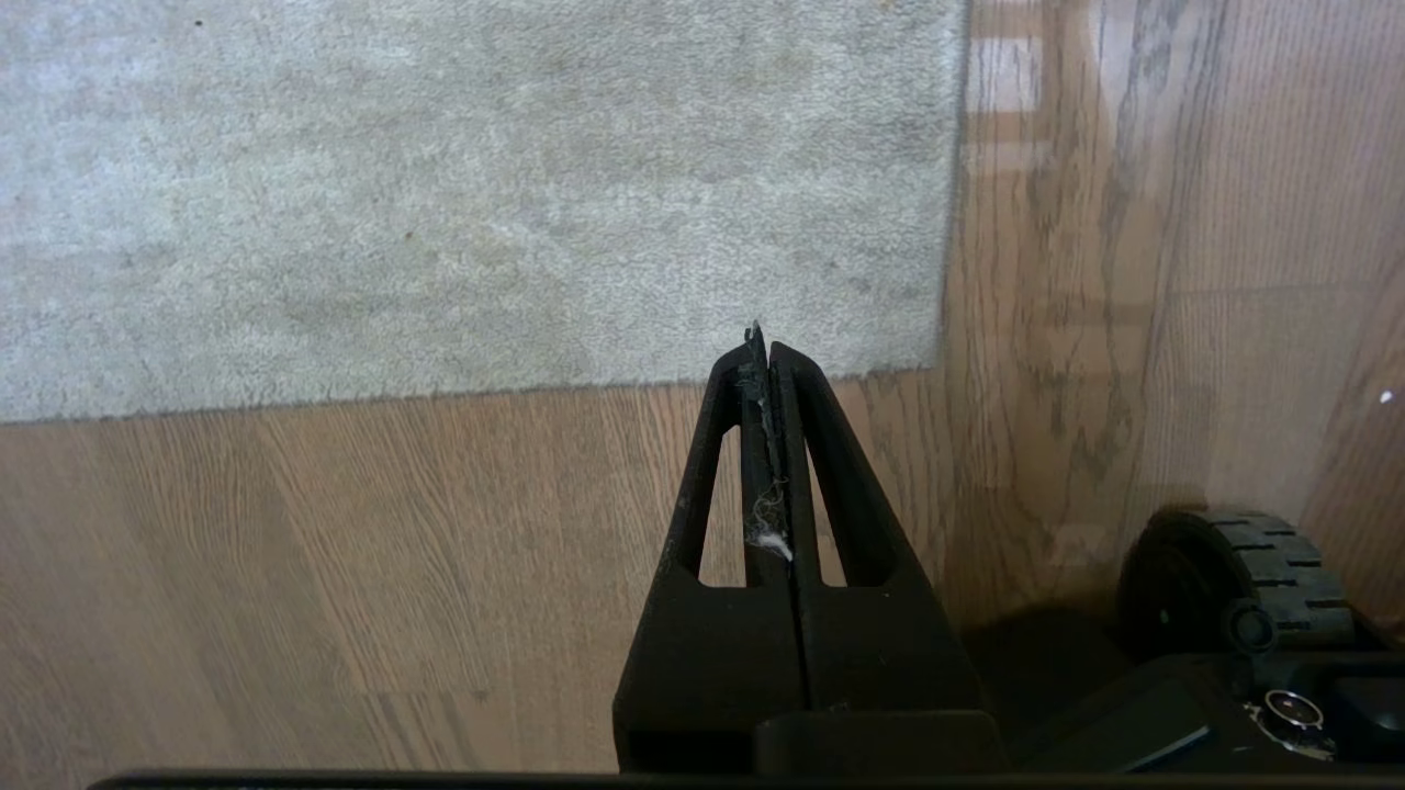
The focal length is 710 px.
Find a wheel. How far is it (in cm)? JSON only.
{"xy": [1212, 561], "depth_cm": 44.8}
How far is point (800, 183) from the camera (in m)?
0.422
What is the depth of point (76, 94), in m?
0.420
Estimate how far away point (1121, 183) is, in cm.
42.9
